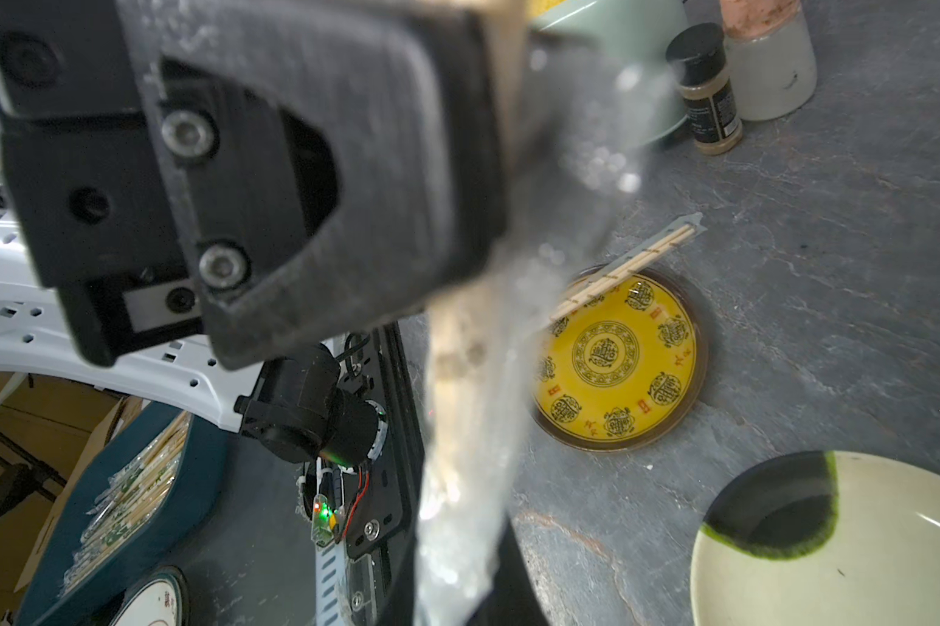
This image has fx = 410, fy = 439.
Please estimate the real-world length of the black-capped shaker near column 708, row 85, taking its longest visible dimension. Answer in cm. About 10.8 centimeters.
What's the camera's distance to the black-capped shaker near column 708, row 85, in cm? I'd say 33.1 centimeters.
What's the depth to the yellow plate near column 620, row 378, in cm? The camera is 31.8 centimeters from the yellow plate near column 620, row 378.
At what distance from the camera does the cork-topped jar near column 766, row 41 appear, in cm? It's 32.2 centimeters away.
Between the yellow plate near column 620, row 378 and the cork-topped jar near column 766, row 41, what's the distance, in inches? Just about 10.8 inches.
